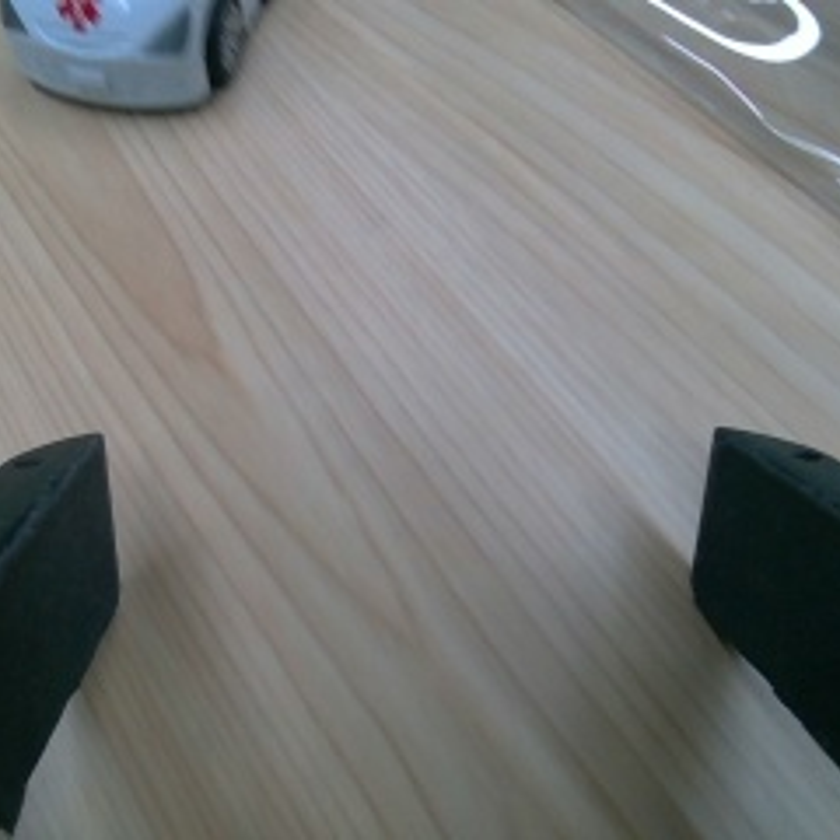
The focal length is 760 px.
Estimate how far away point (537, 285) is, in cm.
12.7
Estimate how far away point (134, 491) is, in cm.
11.0
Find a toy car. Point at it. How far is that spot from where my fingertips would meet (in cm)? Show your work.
Where the fingertips would meet: at (402, 464), depth ~ 11.2 cm
Toy car: at (124, 43), depth ~ 13.5 cm
Forward = object depth - fingertip depth = 13.5 - 11.2 = 2.3 cm
Right of the fingertips ~ -4.8 cm
Down from the fingertips ~ -7.4 cm
Straight-line distance = sqrt(forward**2 + right**2 + down**2) = sqrt(2.3**2 + (-4.8)**2 + (-7.4)**2) = 9.1 cm
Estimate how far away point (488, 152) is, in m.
0.141
